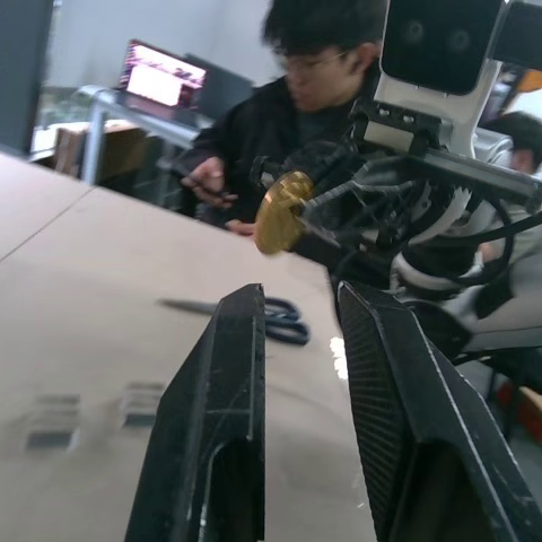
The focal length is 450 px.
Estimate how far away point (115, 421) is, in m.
0.311
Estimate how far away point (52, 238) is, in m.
0.511
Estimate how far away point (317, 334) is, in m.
0.544
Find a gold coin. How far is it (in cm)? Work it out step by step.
Pixel: (279, 228)
Edges: (274, 253), (290, 173)
Span in pixels = sqrt((290 - 274)^2 + (253 - 173)^2) = 82 px
Physical span: about 3.1 cm
Depth = focal length * physical span / span in pixels = 450 * 3.1 / 82 = 17.0 cm
